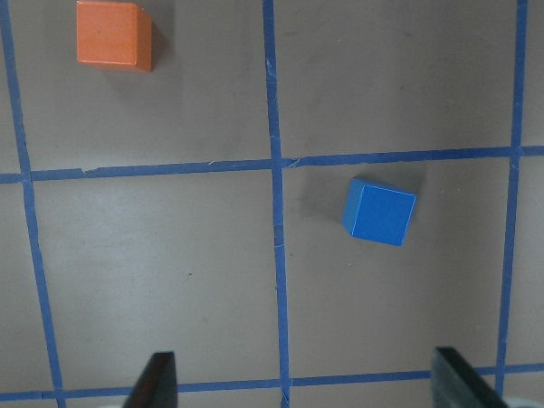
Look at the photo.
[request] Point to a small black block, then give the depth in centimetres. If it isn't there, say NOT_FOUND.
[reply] NOT_FOUND
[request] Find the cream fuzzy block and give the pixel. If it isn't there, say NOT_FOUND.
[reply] NOT_FOUND
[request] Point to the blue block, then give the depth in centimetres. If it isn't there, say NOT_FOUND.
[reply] (379, 212), 37.4 cm
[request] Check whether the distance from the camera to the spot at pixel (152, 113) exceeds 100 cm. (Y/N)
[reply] N.
